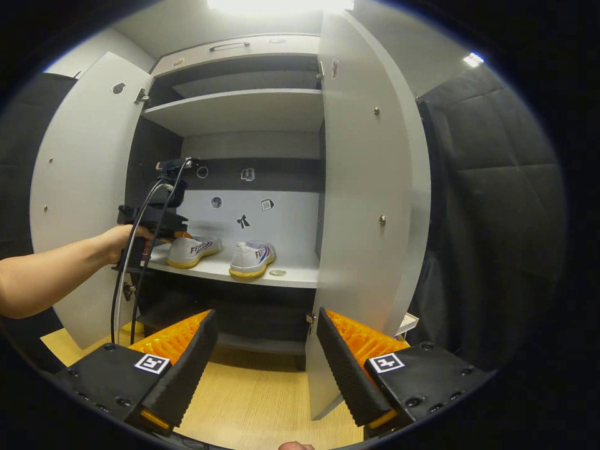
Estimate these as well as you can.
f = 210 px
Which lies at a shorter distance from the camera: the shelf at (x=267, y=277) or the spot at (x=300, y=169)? the shelf at (x=267, y=277)
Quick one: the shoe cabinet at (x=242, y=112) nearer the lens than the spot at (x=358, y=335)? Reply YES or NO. NO
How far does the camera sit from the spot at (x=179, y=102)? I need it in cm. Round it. approximately 34 cm
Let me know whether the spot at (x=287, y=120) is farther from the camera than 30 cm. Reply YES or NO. YES
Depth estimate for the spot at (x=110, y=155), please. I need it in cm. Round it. approximately 26 cm
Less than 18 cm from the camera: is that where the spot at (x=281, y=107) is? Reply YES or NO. NO
